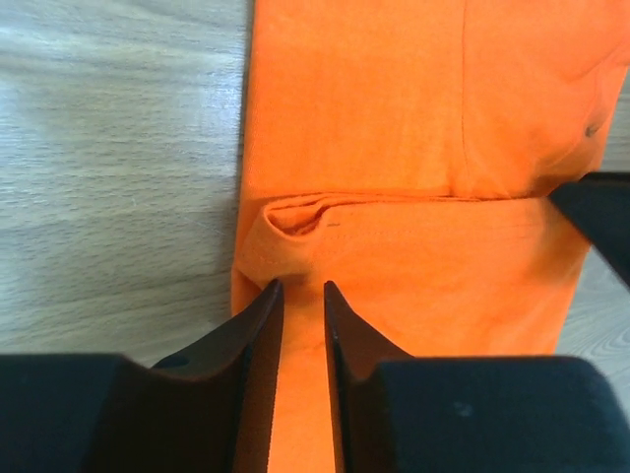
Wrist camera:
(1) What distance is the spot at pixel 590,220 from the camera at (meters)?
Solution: 0.176 m.
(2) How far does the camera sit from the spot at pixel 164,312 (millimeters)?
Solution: 141 mm.
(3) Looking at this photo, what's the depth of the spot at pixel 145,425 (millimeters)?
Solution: 45 mm.
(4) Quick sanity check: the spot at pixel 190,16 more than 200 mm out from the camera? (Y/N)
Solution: N.
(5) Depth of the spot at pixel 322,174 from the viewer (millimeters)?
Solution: 151 mm.
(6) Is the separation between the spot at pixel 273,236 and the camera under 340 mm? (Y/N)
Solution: Y.
